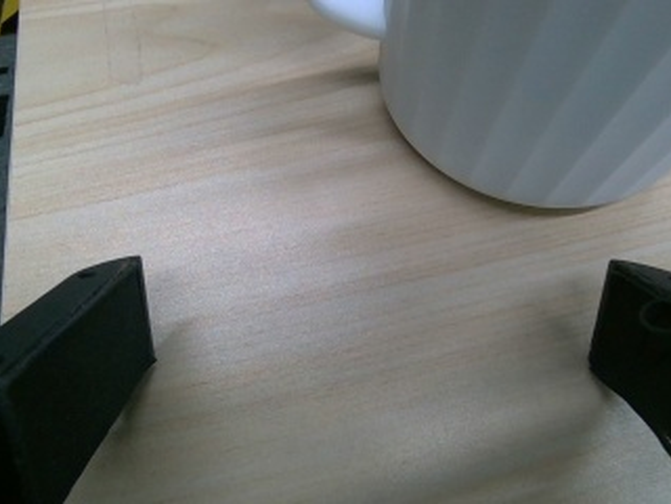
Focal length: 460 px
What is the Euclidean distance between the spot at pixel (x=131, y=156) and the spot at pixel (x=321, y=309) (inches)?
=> 2.6
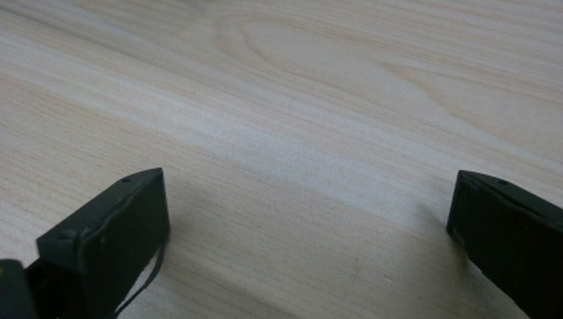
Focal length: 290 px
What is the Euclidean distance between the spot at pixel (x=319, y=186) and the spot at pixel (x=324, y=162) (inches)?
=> 0.4
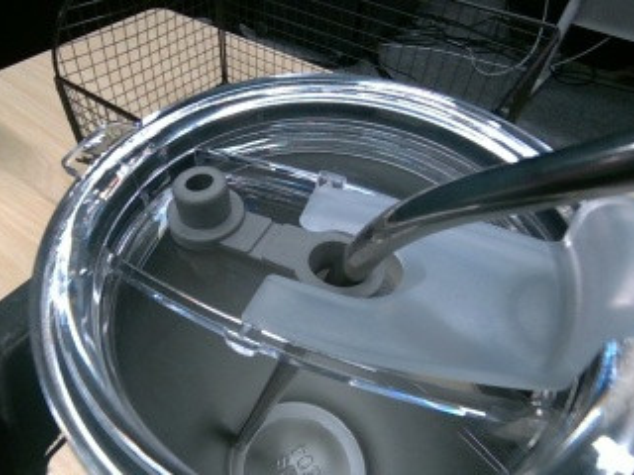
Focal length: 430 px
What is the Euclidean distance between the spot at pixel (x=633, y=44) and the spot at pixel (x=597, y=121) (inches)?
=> 18.2
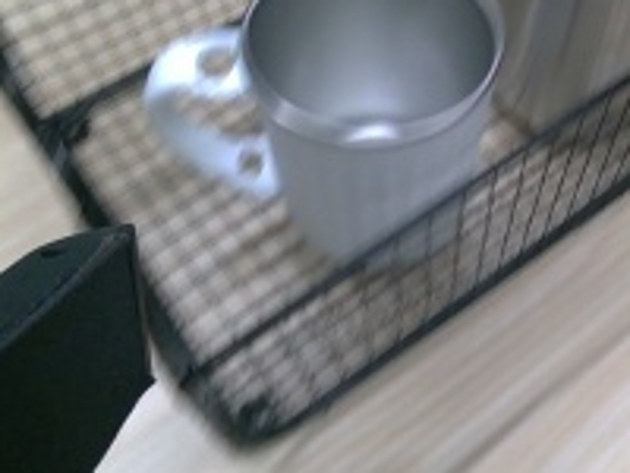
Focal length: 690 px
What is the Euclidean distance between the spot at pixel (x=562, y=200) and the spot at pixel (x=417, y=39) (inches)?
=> 4.0
